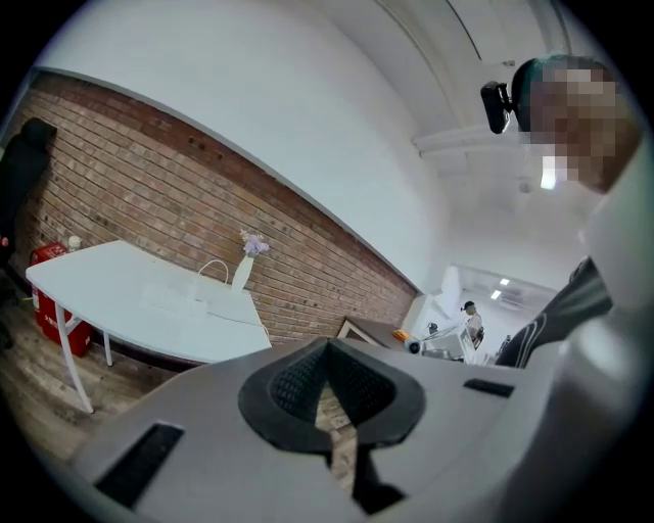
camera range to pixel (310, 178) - 83.3 centimeters
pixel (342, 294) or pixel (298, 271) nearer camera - pixel (298, 271)
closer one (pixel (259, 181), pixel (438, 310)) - pixel (259, 181)
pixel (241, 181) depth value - 75.1 centimeters
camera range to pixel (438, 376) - 4.9 centimeters
